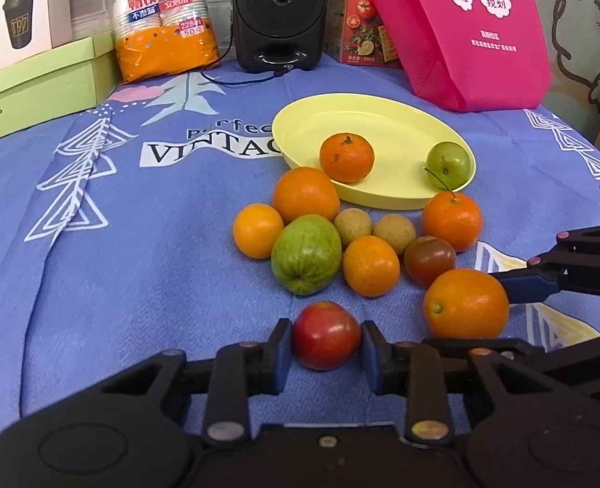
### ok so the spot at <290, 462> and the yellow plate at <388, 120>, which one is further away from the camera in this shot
The yellow plate at <388, 120>

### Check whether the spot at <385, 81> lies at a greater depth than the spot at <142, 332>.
Yes

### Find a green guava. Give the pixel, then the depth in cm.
<307, 254>, 18.6 cm

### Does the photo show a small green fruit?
Yes

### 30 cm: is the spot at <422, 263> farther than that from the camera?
No

